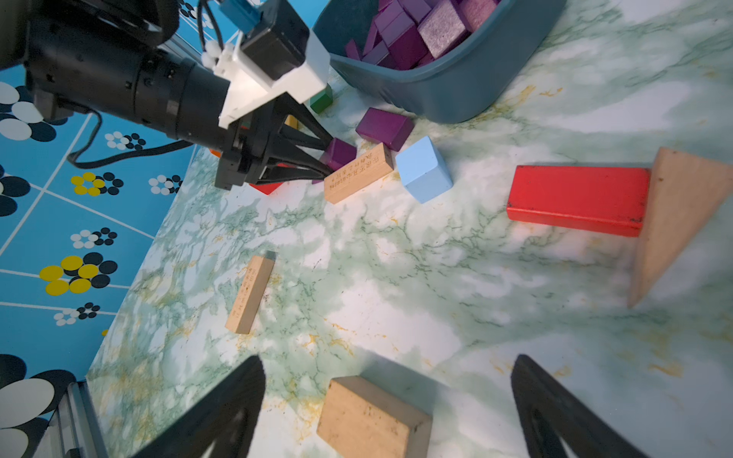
What translation, sideways and vertical only, points the jaws at the tan block at (370, 425)? No need to be exact.
Just 6 millimetres to the left and 62 millimetres down.

What distance lies between the red bar at (594, 199) and the tips of the gripper? No need to be exact.
The red bar at (594, 199) is 131 millimetres away.

What forward distance along the approach axis separates the fingertips from the tan block at (370, 425)? No need to be exact.
It's 14 millimetres.

